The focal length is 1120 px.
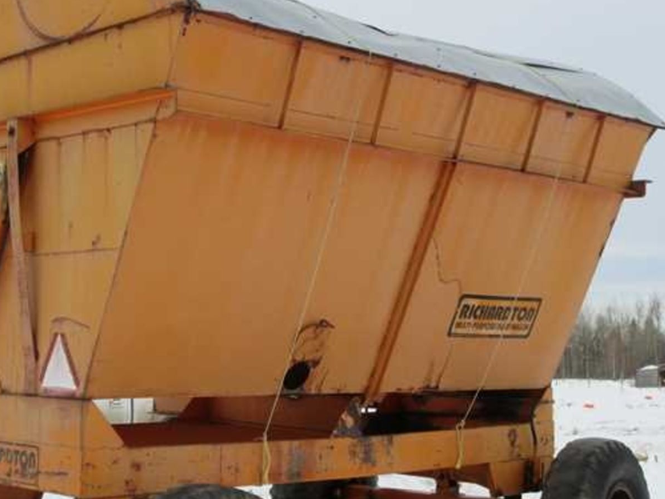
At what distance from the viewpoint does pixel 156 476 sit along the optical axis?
5699 mm

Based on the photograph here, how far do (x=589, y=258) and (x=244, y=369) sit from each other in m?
3.41

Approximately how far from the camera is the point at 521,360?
837 cm

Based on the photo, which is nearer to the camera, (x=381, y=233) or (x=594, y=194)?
(x=381, y=233)

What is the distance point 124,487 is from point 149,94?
1.96 meters

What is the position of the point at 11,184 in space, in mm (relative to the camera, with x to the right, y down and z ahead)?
(-1728, -351, 5981)

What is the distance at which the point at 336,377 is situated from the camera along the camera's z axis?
6874 mm

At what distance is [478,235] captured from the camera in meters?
7.50

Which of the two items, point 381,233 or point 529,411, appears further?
point 529,411

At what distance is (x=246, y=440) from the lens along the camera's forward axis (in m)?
7.00

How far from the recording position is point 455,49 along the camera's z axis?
24.3 feet

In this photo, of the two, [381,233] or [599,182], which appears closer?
[381,233]

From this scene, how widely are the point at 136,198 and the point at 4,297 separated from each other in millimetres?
1321

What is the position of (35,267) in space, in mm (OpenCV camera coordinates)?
(-1619, 96, 6039)

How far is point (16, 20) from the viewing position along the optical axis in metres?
6.25

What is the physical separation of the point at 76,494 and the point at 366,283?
2280 millimetres

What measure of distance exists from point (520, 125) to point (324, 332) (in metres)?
2.04

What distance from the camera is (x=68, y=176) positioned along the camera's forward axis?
19.2ft

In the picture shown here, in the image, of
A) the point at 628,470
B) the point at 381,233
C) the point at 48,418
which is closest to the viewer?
the point at 48,418

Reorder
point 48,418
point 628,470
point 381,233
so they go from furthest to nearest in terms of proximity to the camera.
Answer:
point 628,470
point 381,233
point 48,418

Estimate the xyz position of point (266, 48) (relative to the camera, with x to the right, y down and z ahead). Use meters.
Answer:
(-0.34, -1.03, 5.79)

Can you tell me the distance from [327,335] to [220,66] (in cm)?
189

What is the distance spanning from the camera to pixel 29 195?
612cm
